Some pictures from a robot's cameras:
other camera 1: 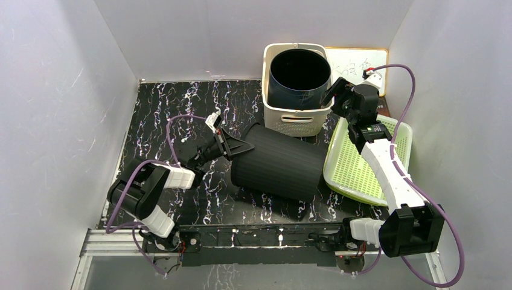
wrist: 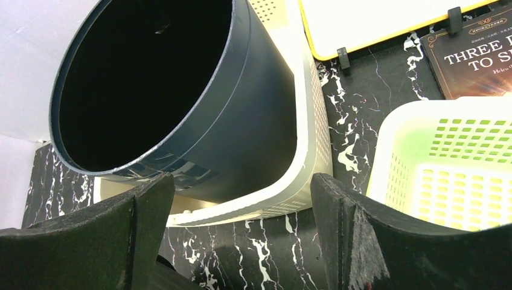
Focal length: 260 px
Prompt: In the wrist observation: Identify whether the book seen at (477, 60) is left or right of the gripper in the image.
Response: Right.

